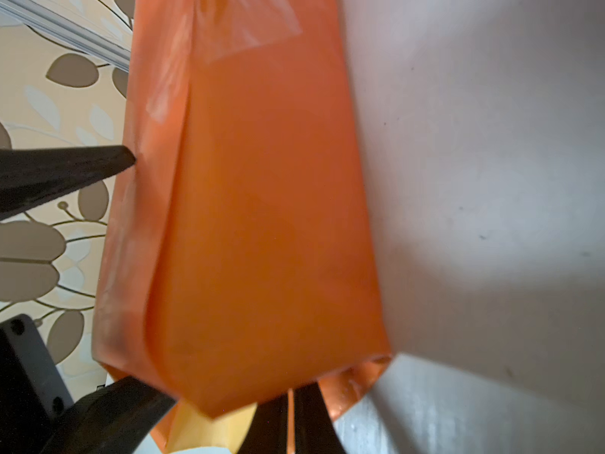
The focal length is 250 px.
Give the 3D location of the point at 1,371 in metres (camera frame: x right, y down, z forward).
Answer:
(-0.143, 0.064, 0.114)

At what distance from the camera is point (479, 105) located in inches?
3.02

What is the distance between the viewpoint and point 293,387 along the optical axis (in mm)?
68

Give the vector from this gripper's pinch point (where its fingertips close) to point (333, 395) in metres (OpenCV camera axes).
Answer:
(0.018, 0.014, 0.007)

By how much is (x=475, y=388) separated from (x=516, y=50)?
8.8 centimetres

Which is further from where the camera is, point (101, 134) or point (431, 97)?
point (101, 134)

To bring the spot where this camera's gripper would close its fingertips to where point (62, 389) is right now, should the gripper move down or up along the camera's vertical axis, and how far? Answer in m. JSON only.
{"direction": "down", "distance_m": 0.038}

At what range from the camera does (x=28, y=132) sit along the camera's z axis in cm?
49.8

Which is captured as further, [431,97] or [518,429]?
[431,97]

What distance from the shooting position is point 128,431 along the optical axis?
106 mm

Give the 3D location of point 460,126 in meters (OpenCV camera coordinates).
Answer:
(0.048, -0.029, 0.080)

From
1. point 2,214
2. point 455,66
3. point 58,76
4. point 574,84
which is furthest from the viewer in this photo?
point 58,76

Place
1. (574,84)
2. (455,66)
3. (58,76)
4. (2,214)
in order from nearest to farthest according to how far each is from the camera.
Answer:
(574,84) < (455,66) < (2,214) < (58,76)

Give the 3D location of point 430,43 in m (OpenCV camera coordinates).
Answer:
(0.045, -0.060, 0.090)

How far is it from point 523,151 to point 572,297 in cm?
3.4

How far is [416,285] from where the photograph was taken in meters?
0.087

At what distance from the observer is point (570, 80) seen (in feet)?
0.208

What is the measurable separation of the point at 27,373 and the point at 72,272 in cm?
57.2

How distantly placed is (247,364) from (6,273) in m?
0.712

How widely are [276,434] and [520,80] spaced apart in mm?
108

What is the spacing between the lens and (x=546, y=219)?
64 millimetres

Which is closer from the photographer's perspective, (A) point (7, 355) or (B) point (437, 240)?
(B) point (437, 240)

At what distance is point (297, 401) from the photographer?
0.070 meters

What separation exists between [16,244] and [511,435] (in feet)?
2.491

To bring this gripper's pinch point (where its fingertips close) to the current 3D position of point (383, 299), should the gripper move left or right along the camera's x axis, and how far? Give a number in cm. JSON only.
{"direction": "right", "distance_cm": 3.5}

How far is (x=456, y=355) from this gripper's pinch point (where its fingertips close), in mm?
55

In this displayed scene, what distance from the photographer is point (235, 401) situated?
0.060m
